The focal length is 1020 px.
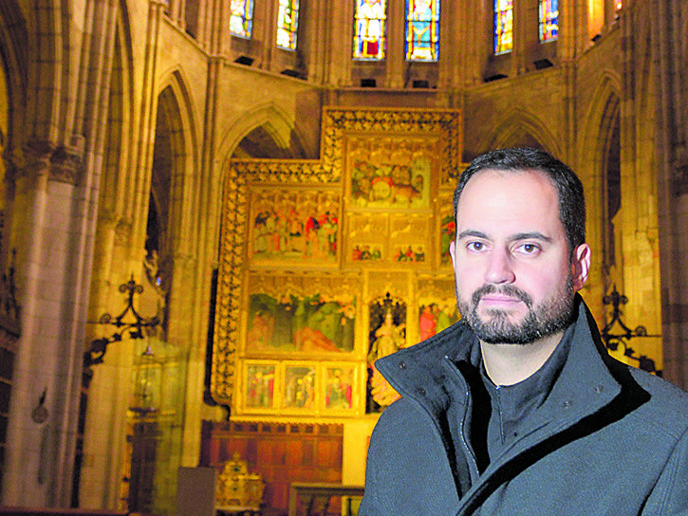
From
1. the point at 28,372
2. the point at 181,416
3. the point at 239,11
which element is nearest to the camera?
the point at 28,372

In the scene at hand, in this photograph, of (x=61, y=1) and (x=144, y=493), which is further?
(x=144, y=493)

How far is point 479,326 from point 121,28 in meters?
19.5

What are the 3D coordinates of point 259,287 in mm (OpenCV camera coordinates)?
(-1859, 658, 22590)

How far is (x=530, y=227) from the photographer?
1695 mm

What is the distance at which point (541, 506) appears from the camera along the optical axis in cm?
153

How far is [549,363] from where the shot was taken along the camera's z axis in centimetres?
171

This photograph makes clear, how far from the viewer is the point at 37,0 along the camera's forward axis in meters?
15.8

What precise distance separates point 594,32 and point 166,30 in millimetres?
9841

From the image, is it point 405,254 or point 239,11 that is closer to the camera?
point 405,254

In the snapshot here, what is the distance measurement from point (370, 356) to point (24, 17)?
986cm

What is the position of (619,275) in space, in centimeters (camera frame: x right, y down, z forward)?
(572, 36, 2116)

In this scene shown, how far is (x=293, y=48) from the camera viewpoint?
89.1 ft

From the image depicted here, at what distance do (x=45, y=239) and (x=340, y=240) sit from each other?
8.16 metres

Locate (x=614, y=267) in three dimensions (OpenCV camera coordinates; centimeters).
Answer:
(599, 20, 2253)

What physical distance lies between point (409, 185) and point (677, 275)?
351 inches

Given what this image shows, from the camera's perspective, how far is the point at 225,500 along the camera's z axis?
67.9ft

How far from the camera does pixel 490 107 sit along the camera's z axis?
2559 cm

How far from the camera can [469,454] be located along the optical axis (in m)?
1.70

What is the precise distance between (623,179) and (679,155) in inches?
220

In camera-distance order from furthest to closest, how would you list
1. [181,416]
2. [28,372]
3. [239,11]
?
[239,11] > [181,416] > [28,372]

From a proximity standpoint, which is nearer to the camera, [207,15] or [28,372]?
[28,372]

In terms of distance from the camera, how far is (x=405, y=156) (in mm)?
22920
